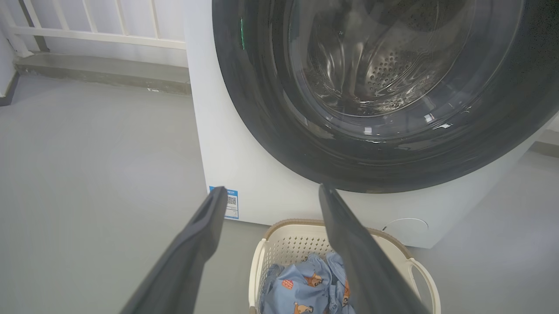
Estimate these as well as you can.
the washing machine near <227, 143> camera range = 415 mm
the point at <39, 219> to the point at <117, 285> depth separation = 94 mm
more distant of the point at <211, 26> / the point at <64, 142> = the point at <64, 142>
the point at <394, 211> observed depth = 485 mm
